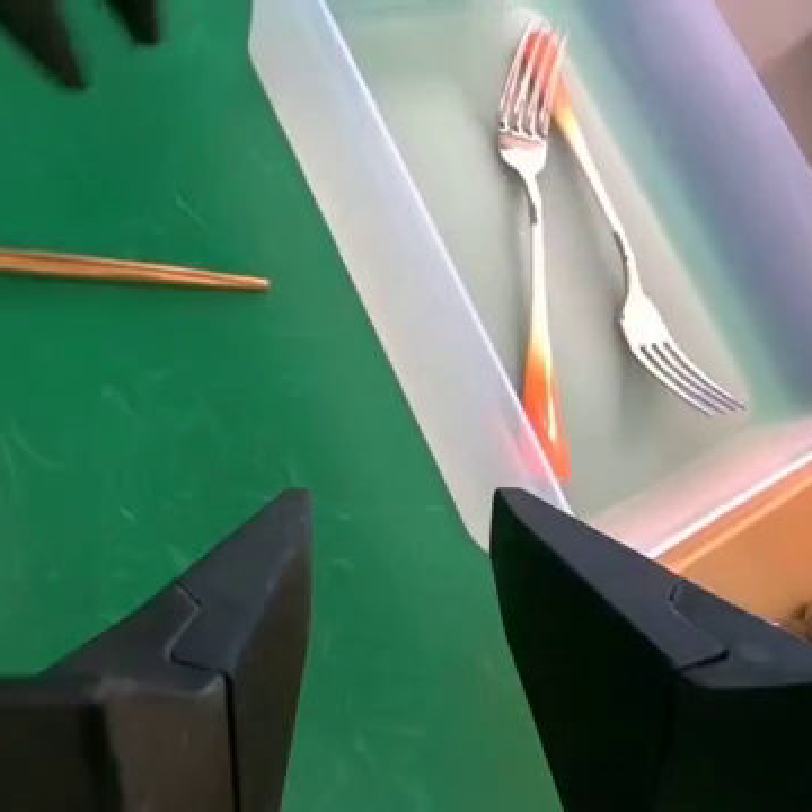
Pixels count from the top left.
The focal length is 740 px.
Input: Is the gold fork handle seen at 66,267 right of the gripper or left of it?
Output: Left.
Input: how far till the fingertips are even with the gold fork handle seen at 66,267
Roughly is fine.
Output: 6 inches.
Input: Going by the picture from the wrist, should the gripper shift up or shift down to point at the gold fork handle seen at 66,267?
Output: Up.
